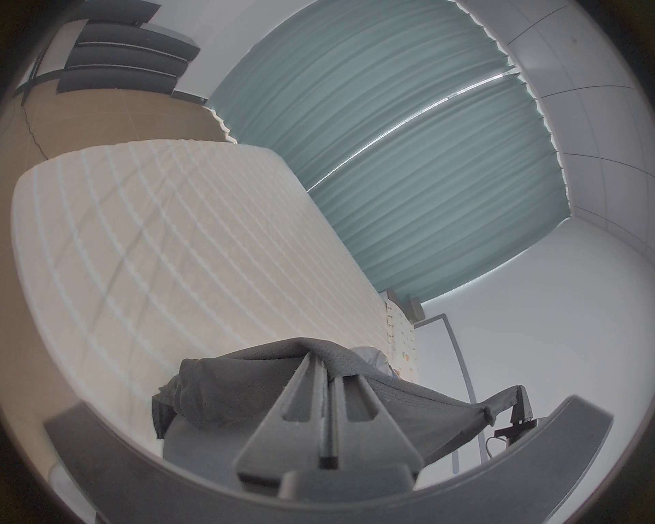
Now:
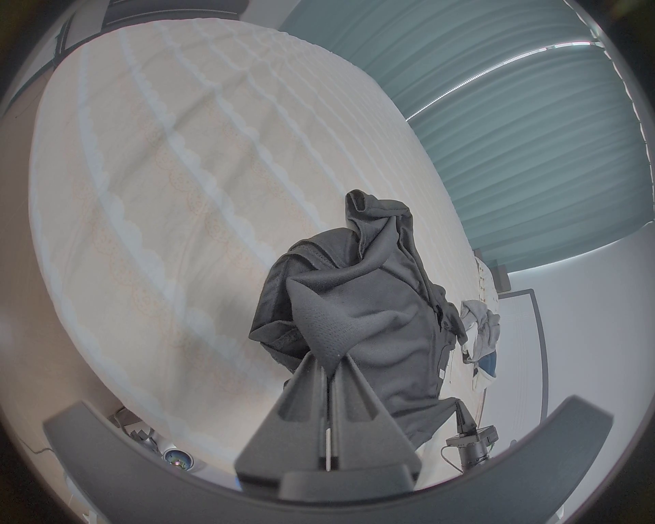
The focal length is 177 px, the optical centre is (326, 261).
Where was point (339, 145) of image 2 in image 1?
[205, 270]
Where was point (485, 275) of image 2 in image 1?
[393, 312]
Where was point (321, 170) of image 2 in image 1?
[188, 298]
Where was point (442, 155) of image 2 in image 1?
[345, 214]
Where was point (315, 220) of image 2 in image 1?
[182, 333]
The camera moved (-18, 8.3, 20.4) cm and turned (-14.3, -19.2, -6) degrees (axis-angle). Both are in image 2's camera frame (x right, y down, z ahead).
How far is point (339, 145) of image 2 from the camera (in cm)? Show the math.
Same point in image 1: (205, 270)
Lens distortion: too large to triangulate
Depth by eye ≈ 26.6 cm
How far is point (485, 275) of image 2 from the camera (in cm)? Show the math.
Same point in image 1: (393, 312)
Lens distortion: too large to triangulate
Depth by eye ≈ 103.1 cm
